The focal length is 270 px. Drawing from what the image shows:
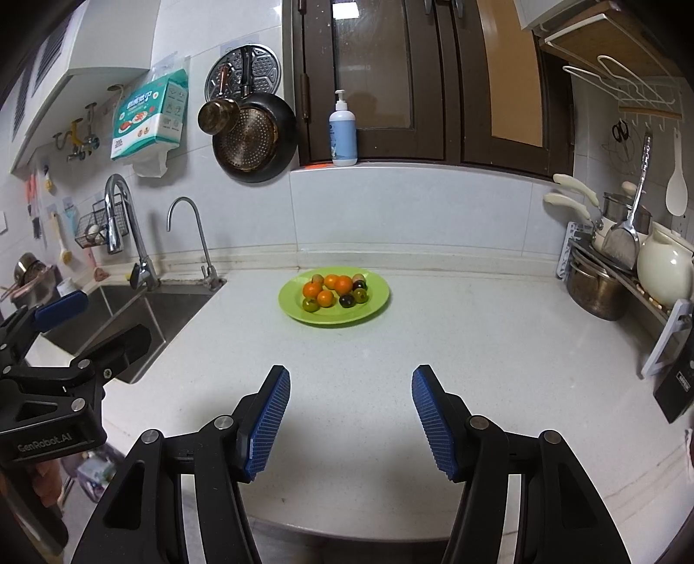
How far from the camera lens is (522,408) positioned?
0.917 feet

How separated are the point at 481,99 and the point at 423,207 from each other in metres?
0.333

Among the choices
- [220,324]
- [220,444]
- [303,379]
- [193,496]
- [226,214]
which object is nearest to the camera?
[220,444]

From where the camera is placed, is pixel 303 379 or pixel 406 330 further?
pixel 406 330

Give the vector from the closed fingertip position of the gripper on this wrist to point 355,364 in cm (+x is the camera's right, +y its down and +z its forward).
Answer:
(0.7, 5.9, 25.3)

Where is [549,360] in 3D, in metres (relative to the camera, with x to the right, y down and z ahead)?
(0.329, 0.102, 0.345)

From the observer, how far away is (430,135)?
534mm

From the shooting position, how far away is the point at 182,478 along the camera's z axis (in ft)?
0.696

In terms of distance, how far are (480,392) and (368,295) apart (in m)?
0.286

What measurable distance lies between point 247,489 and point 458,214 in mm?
642

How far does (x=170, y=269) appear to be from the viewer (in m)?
0.731

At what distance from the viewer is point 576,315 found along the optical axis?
17.12 inches

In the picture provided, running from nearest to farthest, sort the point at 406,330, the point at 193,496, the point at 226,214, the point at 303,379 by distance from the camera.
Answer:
1. the point at 193,496
2. the point at 303,379
3. the point at 406,330
4. the point at 226,214

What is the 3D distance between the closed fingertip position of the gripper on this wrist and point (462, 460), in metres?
0.075

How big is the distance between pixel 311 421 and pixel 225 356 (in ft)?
0.642

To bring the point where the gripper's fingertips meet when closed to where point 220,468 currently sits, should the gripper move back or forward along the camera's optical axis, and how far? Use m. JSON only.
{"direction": "back", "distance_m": 0.074}

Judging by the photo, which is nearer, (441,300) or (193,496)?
(193,496)

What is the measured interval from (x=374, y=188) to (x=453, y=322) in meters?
0.336

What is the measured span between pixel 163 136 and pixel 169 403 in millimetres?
587

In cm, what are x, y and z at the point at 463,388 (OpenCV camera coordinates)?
(15.3, 12.2, 32.5)

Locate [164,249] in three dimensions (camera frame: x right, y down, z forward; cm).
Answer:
(-61.4, -16.2, 71.5)

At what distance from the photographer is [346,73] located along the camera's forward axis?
0.488 metres

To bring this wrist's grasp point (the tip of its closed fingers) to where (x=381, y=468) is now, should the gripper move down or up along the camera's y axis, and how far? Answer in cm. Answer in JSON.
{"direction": "down", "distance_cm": 14.3}

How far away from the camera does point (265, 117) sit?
45.5cm

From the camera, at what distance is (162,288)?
670 millimetres

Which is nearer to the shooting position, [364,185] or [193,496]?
[193,496]

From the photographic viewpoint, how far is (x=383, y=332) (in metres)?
0.443
